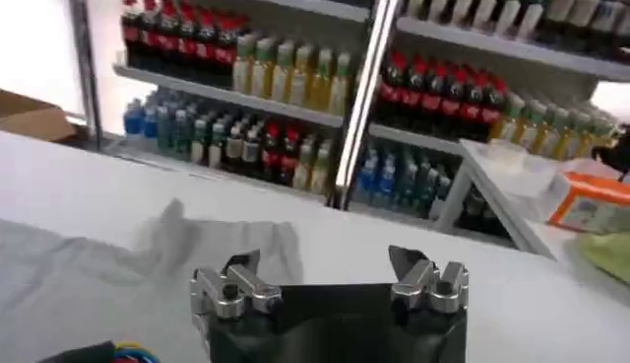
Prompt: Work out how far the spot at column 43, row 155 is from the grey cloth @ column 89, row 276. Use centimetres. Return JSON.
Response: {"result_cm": 27.7}

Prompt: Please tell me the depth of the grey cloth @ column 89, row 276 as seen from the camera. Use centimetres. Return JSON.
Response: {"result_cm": 30.7}

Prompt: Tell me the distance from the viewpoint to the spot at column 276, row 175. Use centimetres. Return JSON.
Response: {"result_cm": 132.2}

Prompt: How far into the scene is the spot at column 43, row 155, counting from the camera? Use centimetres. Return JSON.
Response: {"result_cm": 46.9}

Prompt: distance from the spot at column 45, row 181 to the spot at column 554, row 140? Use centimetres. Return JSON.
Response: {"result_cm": 139.6}

